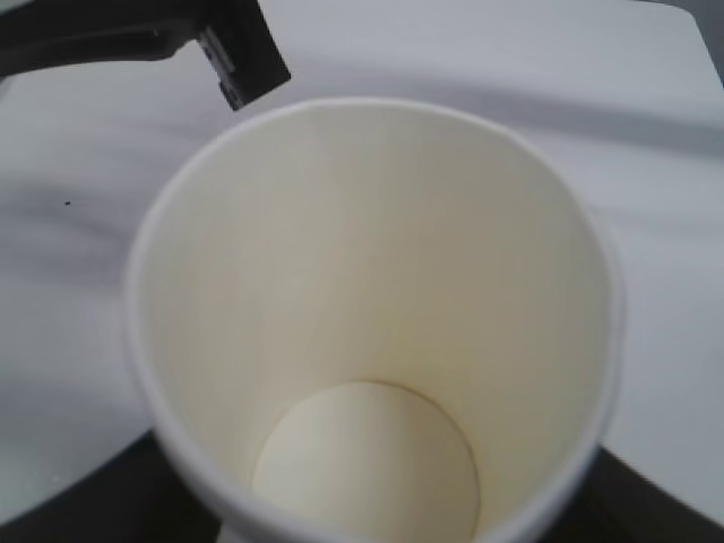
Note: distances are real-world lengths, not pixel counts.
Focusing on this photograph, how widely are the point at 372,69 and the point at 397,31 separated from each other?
0.07 meters

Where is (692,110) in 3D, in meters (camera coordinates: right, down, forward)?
(0.226, -0.101, 0.387)

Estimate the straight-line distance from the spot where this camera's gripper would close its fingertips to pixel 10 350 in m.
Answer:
0.17

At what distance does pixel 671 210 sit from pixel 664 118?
0.10 meters

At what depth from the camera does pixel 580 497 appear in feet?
0.24

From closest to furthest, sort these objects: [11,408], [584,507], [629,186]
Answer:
[584,507]
[11,408]
[629,186]

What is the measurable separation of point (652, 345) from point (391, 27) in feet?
1.01

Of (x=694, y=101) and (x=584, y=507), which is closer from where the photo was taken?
(x=584, y=507)

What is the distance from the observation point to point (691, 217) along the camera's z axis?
30.5 cm

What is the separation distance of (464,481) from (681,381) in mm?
138

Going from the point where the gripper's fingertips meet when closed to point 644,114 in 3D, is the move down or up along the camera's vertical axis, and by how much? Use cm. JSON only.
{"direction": "up", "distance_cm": 12.7}

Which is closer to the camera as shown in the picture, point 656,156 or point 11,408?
point 11,408

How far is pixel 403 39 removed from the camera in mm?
423

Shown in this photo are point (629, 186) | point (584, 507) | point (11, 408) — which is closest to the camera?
point (584, 507)

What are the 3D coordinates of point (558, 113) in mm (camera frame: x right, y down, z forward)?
(126, -93, 366)

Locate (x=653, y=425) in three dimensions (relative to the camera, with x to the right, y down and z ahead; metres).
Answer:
(0.110, 0.065, 0.214)

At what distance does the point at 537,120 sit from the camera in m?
0.36

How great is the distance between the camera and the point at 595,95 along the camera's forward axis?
1.270ft

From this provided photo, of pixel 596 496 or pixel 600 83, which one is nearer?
pixel 596 496

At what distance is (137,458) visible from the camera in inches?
3.23

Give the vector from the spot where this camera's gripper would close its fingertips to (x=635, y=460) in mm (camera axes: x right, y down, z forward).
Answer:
(96, 42, 84)

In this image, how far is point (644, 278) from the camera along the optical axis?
26.9 centimetres

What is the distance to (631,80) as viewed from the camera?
0.41 meters

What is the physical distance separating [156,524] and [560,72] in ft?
1.34

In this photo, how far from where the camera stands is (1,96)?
32.3 cm

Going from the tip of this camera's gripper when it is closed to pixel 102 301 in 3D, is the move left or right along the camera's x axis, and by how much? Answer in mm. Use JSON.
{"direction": "left", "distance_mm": 112}

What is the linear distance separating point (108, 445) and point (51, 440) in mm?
19
